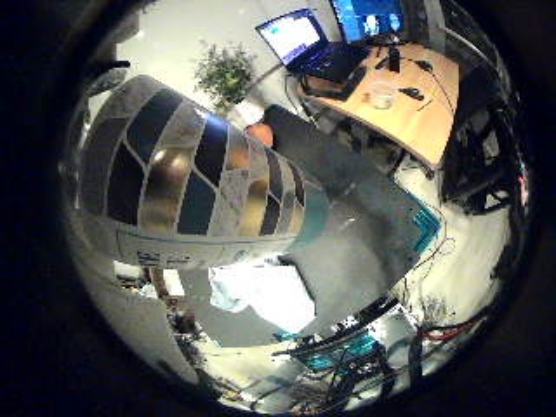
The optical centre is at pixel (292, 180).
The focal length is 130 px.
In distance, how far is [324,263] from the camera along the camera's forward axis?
11.87 inches

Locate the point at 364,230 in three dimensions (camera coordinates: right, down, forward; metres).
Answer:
(0.178, 0.139, 0.296)

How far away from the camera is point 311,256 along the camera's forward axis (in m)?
0.320

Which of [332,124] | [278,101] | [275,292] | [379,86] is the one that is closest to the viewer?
[275,292]

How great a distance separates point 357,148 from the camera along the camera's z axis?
2.664ft

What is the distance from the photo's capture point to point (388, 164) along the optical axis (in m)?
1.021

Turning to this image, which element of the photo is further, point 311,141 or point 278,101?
point 278,101

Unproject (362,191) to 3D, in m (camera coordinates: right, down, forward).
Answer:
(0.186, 0.043, 0.334)

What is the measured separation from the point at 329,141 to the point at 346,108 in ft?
0.608

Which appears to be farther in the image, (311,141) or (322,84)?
(322,84)

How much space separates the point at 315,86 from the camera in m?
0.602

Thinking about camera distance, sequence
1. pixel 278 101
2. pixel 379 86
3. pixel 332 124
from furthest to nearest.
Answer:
1. pixel 332 124
2. pixel 278 101
3. pixel 379 86

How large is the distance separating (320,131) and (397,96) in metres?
0.386

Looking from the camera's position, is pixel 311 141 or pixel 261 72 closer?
pixel 311 141

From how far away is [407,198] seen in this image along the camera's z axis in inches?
10.81

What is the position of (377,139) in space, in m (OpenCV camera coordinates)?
(0.786, -0.347, 1.082)

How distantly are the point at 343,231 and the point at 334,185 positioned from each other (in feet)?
0.443

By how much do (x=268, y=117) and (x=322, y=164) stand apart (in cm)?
41.3

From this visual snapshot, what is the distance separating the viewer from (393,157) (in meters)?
1.016

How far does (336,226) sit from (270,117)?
582 mm

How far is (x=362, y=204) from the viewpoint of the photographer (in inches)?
12.71

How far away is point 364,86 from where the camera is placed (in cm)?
48.9

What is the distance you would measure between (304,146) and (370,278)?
45.7 cm
